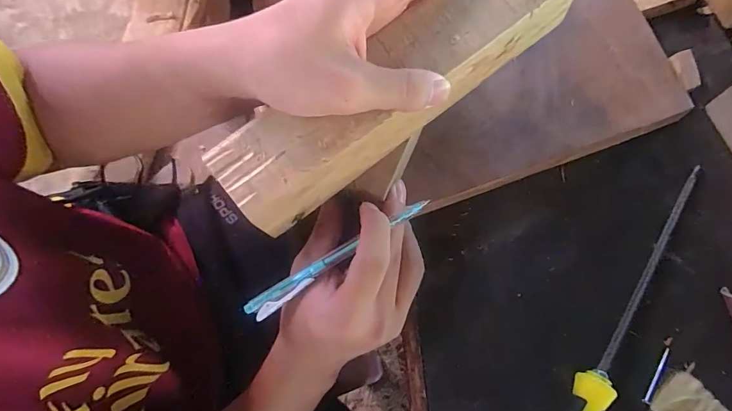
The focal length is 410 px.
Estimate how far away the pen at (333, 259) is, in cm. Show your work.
Edges: (248, 315), (421, 200)
Physical span across the line of sight ≈ 13.3 cm
Apparent span = √((421 − 248)² + (315 − 200)²) = 208 px
Distance = focal length × physical span / apparent span = 410 × 13.3 / 208 = 26.2 cm
